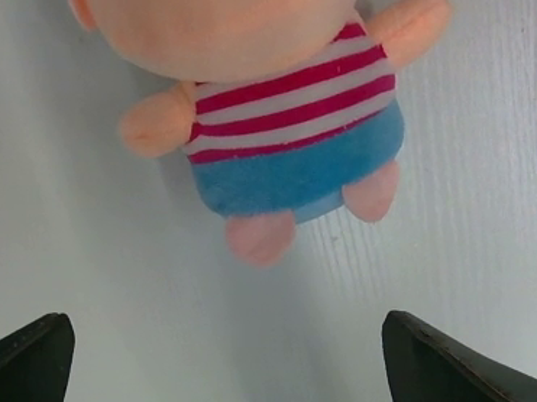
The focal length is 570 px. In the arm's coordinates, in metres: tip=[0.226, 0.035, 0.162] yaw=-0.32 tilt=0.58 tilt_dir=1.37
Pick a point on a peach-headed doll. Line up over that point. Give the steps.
Peach-headed doll: pixel (225, 0)
Spot straight below the gripper: (245, 238)
Offset right in the image ≈ -0.005 m
Offset up in the image ≈ 0.087 m
Image right, in the arm's axes = (cos(yaw), sin(yaw)) = (cos(-0.32), sin(-0.32)) = (0.949, -0.315)
Image up, in the arm's axes = (-sin(yaw), cos(yaw)) = (0.315, 0.949)
Move = offset right · image right + offset up · image up = -0.005 · (0.949, -0.315) + 0.087 · (0.315, 0.949) = (0.023, 0.084) m
Goal = tip + move = (0.226, 0.035) + (0.023, 0.084) = (0.249, 0.119) m
Distance to move = √(0.023² + 0.084²) = 0.087 m
Lined up before the move (within 0.02 m)? 0.087 ≥ 0.02, so no
